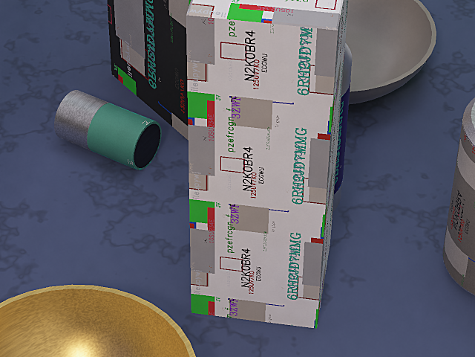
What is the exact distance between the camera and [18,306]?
0.74 metres

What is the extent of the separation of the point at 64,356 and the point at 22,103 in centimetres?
23.8

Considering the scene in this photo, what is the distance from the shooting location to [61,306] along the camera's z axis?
754mm

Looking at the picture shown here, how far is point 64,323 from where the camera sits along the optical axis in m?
0.76

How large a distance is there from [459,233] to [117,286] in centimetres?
19.9

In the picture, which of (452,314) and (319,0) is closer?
(319,0)

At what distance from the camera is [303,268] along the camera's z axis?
75.9 centimetres

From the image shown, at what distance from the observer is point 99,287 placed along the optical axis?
75.1cm

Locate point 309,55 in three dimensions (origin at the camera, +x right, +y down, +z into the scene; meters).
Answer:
(0.034, -0.058, 0.664)

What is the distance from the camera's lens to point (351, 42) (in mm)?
987

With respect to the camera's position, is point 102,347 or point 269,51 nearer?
point 269,51

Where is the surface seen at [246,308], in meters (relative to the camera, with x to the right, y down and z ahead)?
(0.005, 0.073, 0.787)

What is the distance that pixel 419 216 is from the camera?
85.9 centimetres

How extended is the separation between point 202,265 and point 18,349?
0.11 m

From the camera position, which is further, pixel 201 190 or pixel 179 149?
pixel 179 149

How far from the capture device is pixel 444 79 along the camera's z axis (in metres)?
0.96

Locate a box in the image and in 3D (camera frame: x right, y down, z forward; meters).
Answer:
[263,154], at (0.013, -0.012, 0.709)

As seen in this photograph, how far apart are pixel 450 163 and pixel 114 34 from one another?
23.8 cm
